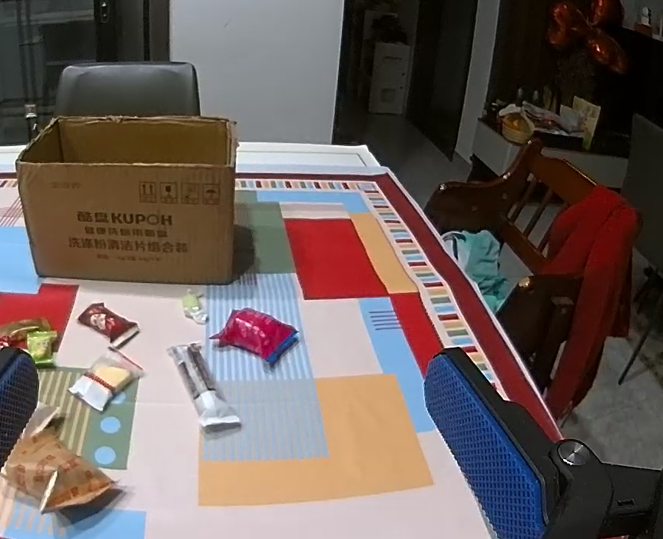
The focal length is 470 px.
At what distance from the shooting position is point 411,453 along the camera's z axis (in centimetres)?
38.1

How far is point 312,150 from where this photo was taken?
0.928 metres

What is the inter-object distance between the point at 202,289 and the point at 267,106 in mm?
1246

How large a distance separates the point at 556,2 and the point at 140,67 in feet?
7.927

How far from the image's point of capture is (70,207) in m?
0.434

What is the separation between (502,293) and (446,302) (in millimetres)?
397

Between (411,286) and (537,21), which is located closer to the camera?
(411,286)

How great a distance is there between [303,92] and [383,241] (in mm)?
1122

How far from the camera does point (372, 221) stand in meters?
0.702

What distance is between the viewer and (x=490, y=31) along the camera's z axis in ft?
7.922

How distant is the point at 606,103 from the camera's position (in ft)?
8.022

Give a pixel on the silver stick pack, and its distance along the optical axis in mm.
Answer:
(205, 390), 383 mm

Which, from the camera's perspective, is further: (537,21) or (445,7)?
(445,7)

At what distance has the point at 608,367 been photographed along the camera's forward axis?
61.94 inches

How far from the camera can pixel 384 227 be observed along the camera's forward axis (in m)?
0.691

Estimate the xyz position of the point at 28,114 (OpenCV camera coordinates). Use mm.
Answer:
(-1166, -589, 1501)

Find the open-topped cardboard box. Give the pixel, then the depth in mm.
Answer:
(128, 210), 448 mm

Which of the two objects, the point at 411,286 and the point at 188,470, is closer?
the point at 188,470

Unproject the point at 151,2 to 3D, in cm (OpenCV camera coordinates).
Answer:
(-56.6, -87.9, 130.1)
